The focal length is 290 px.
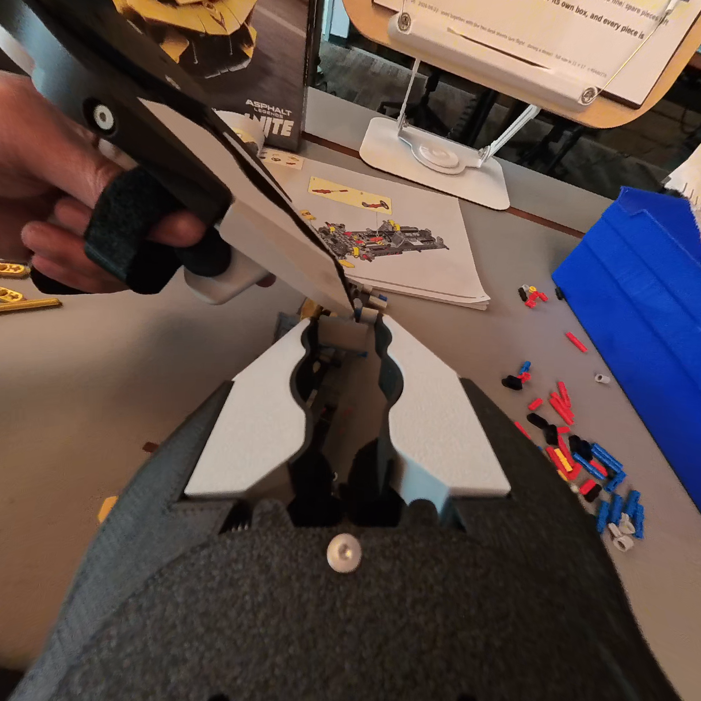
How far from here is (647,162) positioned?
295.8 cm

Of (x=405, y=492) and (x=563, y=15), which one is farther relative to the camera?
(x=563, y=15)

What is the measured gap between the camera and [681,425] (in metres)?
0.234

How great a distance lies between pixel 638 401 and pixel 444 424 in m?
0.300

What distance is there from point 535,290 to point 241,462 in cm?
35.4

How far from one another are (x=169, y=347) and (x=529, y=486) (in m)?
0.214

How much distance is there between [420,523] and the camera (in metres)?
0.057

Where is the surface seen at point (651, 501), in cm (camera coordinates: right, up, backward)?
(22.7, -11.4, -22.2)

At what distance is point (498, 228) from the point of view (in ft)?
1.255

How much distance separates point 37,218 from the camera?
0.131 metres

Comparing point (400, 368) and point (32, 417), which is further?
point (32, 417)

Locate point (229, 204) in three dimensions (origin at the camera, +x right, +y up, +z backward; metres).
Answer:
(-0.042, 0.050, -0.101)

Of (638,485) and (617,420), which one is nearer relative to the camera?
(638,485)

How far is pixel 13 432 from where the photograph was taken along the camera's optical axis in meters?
0.156

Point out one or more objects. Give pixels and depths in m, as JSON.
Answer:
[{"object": "grey block", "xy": [341, 333], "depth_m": 0.137}, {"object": "instruction booklet", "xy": [398, 242], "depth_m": 0.315}]

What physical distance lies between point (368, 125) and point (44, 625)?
59.4 cm

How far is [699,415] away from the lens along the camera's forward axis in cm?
22.3

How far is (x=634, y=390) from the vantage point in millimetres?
267
